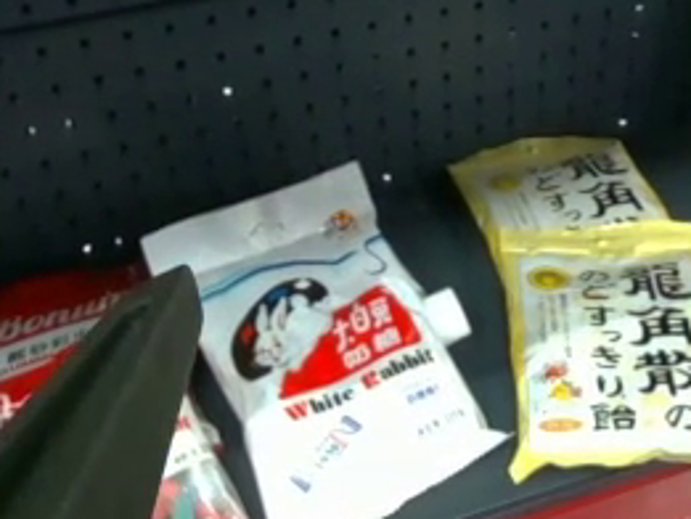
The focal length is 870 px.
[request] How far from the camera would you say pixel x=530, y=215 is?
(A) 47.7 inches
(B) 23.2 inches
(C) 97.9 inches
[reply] B
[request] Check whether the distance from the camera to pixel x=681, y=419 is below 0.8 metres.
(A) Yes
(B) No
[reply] A
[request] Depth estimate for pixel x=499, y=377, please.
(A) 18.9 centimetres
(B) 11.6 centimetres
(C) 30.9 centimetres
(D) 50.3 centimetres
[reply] D
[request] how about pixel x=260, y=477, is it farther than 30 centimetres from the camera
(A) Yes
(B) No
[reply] A
